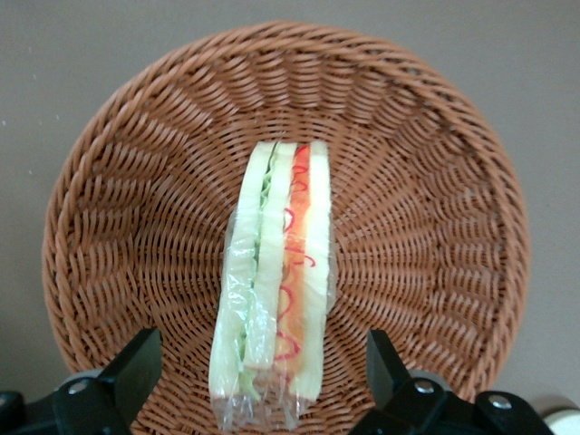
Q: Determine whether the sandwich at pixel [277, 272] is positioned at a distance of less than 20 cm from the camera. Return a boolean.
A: True
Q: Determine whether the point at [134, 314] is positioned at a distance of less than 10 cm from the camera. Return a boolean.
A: False
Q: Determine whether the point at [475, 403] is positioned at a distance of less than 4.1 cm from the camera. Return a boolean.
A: False
